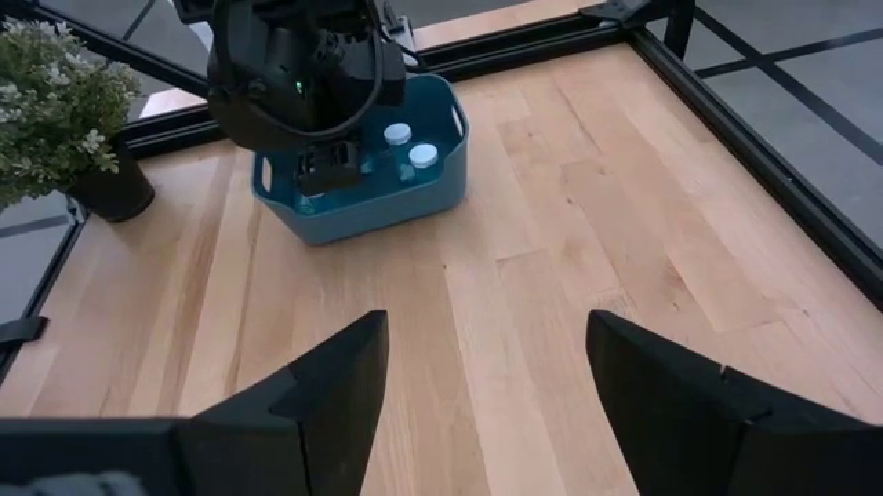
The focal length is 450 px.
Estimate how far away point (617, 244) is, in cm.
38.8
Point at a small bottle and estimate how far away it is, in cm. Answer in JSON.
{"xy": [396, 132], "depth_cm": 46.2}
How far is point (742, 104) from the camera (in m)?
1.722
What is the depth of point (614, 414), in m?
0.092
